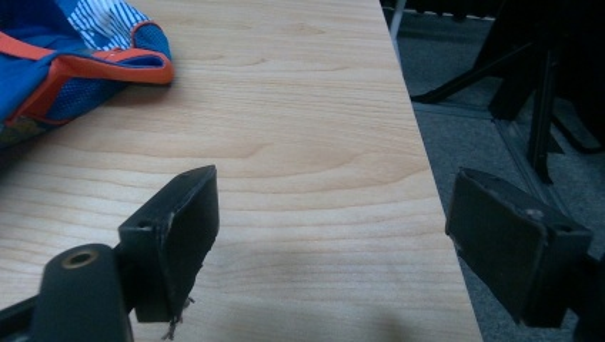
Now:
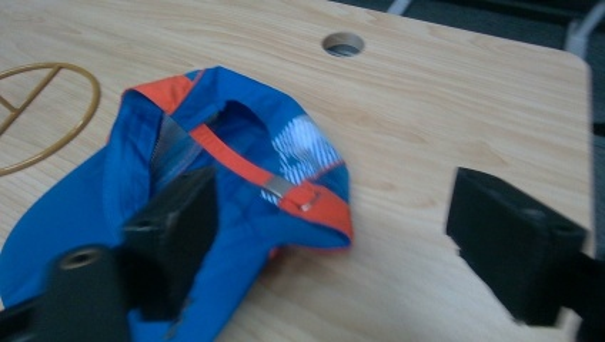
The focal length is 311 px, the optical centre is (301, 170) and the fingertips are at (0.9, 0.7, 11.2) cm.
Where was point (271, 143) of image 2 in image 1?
[68, 21]
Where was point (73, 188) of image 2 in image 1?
out of view
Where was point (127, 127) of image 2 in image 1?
out of view
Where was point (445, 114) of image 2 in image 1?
[267, 11]
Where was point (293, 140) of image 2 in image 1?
[91, 7]
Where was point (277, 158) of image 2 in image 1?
[82, 40]
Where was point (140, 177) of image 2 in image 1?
out of view
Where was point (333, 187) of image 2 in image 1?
[151, 48]
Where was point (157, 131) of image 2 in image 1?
out of view
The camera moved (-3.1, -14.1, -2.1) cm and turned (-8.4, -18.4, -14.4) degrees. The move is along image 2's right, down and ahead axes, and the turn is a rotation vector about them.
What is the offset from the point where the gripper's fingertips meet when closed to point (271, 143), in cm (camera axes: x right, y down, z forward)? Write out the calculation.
Match in image 1: (68, 21)
Lens distortion: small
Without the rotation = (68, 21) rotated by (8.4, 18.4, 14.4) degrees = (228, -51)
Shift in y = -51 - 143 = -194 px
Pixels from centre = -51 - 170 = -221 px
Depth = (focal length · move down - pixels from centre · move ahead) / shift = (311 · (-14.1) - (-221) · (-2.1)) / (-194) = (-4385.1 - 464.1) / (-194) = -4849.2 / (-194) = 25.0 cm
Right of the camera = (x - centre x) · depth / focal length = (271 - 301) · 25.0 / 311 = -2.4 cm
Down from the camera = (y - centre y) · depth / focal length = (143 - 170) · 25.0 / 311 = -2.2 cm
From the fingertips = (right, down, depth) - fingertips = (-2.4, -2.2, 25.0) - (0.9, 0.7, 11.2) = (-3.3, -2.9, 13.8) cm
Between the fingers? no
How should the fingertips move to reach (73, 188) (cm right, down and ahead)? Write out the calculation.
Match in image 1: out of view, so can't triangulate
Depth by eye ≈ 25.3 cm
Right of the camera ≈ -18.8 cm
Down from the camera ≈ 1.5 cm
From the fingertips = (right, down, depth) - fingertips = (-18.8, 1.5, 25.3) - (0.9, 0.7, 11.2) = (-19.7, 0.8, 14.1) cm
Between the fingers? no
